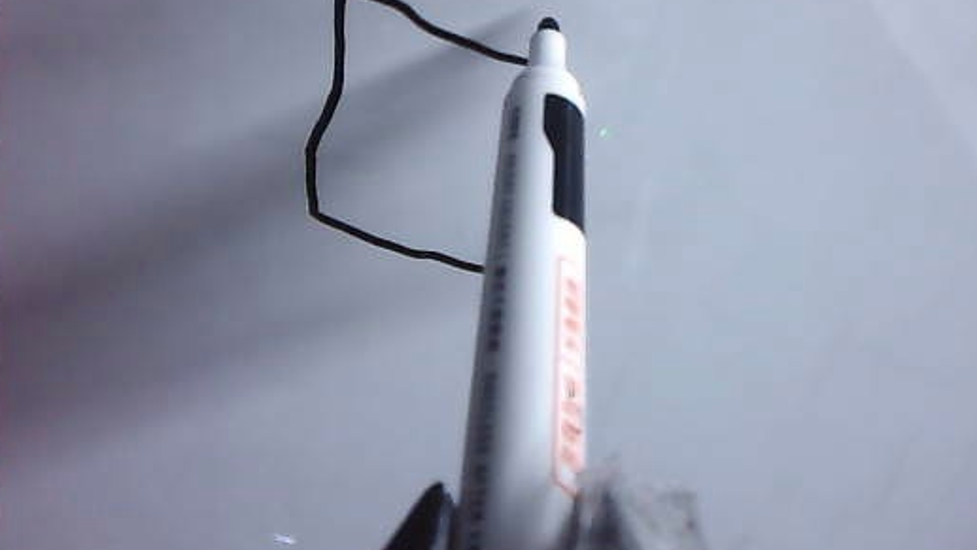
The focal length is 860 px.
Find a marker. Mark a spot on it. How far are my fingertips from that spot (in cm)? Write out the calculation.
Where the fingertips would meet: pixel (522, 502), depth: about 9.6 cm
Marker: pixel (526, 443), depth: about 9.6 cm
Ahead = object depth - fingertip depth = 9.6 - 9.6 = 0.0 cm
Right of the fingertips: about 0.0 cm
Down from the fingertips: about -0.6 cm
Total distance = sqrt(ahead^2 + right^2 + down^2) = sqrt(0.0^2 + 0.0^2 + (-0.6)^2) = 0.6 cm
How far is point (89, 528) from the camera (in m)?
0.302
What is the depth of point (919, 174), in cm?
19.8
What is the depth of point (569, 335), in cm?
11.0
